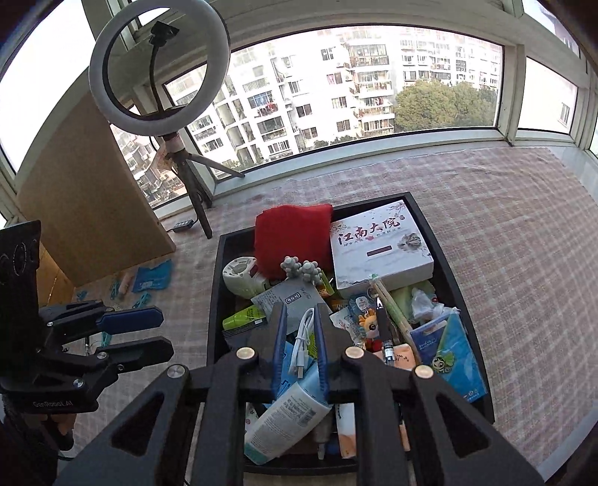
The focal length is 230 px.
What distance separates the point at (x=456, y=142) from the camera?
452 millimetres.
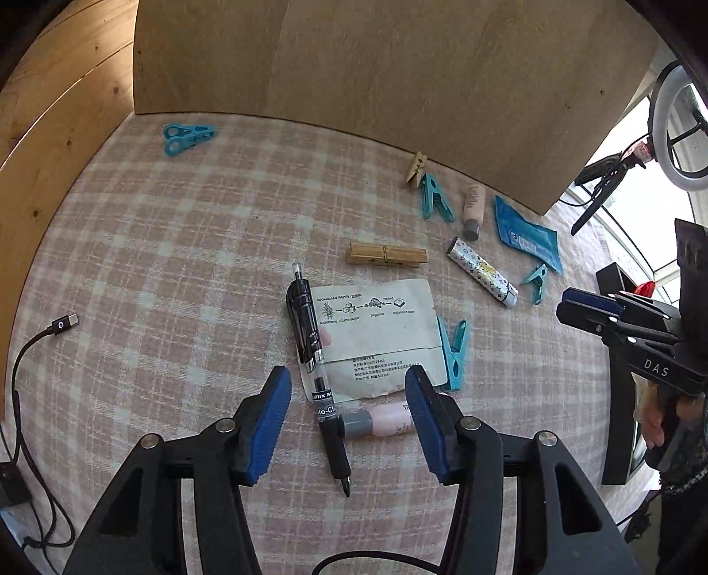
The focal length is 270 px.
What distance separates the point at (x=173, y=104) from the camera?
188 millimetres.
